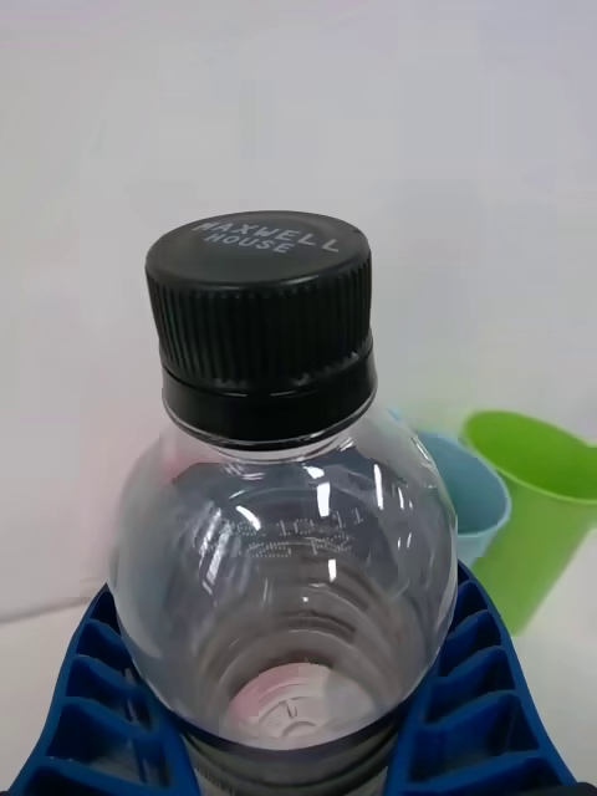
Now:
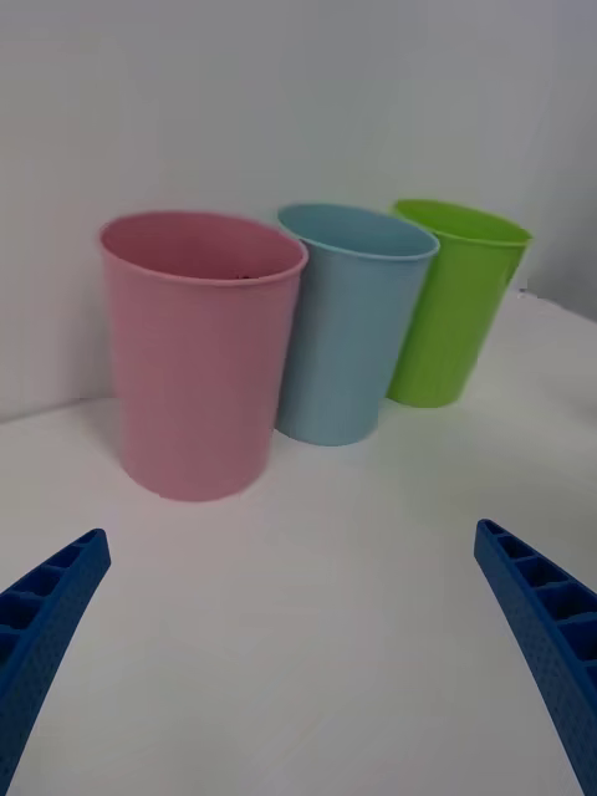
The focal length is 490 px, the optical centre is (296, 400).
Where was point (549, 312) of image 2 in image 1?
out of view
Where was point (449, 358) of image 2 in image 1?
[512, 612]
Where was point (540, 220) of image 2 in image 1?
out of view
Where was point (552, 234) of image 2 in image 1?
out of view
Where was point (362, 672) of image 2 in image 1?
out of view
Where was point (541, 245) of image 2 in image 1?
out of view
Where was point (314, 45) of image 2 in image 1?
[389, 280]
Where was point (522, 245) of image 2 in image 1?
out of view
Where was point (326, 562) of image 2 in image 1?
out of view
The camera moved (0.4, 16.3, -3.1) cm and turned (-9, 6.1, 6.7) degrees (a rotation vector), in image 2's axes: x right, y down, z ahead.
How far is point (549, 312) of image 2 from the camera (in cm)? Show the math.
Same point in image 1: out of view, so can't triangulate
Depth by eye ≈ 94.6 cm
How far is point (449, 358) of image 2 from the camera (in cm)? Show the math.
Same point in image 1: (512, 612)
Lens distortion: small
With the camera's turn undone = (512, 612) rotated by (9, -6.1, -6.7) degrees = (460, 498)
Parallax in y = 498 - 358 = 140 px
Pixels from centre = 498 - 400 = 98 px
Depth = (focal length · move down - pixels from centre · move ahead) / parallax = (490 · 16.3 - 98 · (-3.1)) / 140 = (7987 - (-303.8)) / 140 = 8290.8 / 140 = 59.2 cm
